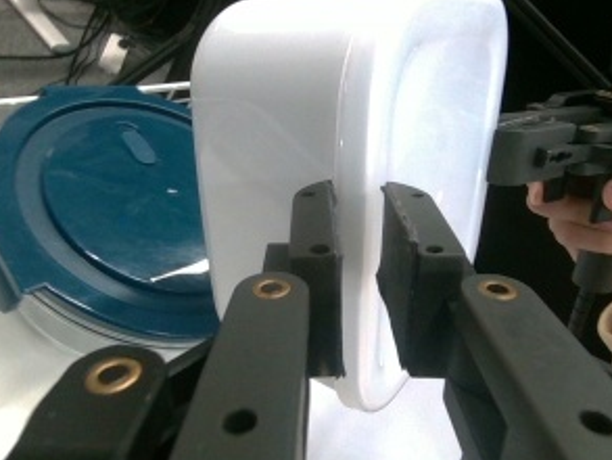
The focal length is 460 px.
how far is the point at (149, 346) from the dark blue lid at (105, 205) in real life
Report lengths in centimeters. Round it. Don't use digits. six centimetres
For this image, determine the depth of the point at (9, 237). Report lengths in centimeters. Round it. Don't use digits. seventeen centimetres
Tell me whether the dark blue lid at (105, 205) is closer to the camera than the point at (291, 164). Write 1 for yes and 0 for no. 0
Under 40 centimetres from the camera, the point at (477, 128)? Write 1 for yes and 0 for no. 1
Find the distance between the point at (182, 379) and the camera. Report lengths in centimeters. Round it. Don't use digits. seven centimetres
What's the camera depth reading for the point at (170, 245), in centimeters? Round it. Don't use digits. twenty centimetres
What depth would a depth sensor at the camera report for the point at (475, 76), in centimeters? Round it. Don't use digits. eighteen centimetres
